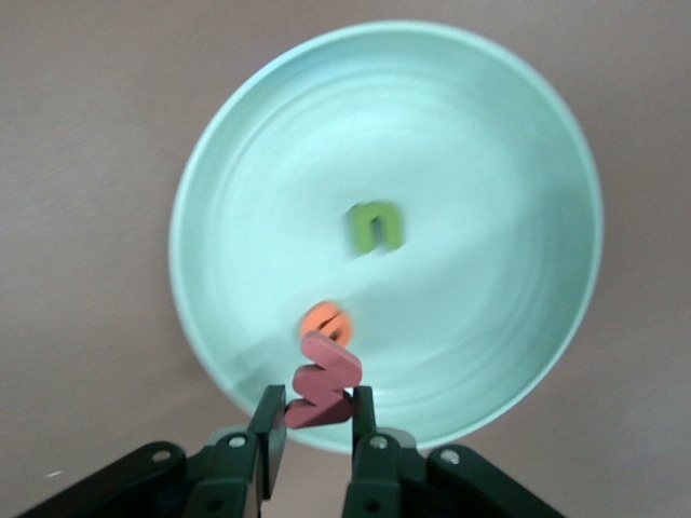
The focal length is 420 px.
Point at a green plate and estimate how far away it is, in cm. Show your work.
Pixel: (486, 162)
Opposite edges: (179, 184), (598, 271)
Size in pixels = √((598 − 179)² + (271 − 184)²) = 428 px
True size ≈ 19.7 cm
Distance = focal length × true size ÷ size in pixels = 420 × 19.7 ÷ 428 = 19.3 cm
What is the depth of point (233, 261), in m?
0.198
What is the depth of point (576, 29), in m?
0.202
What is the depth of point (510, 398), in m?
0.219
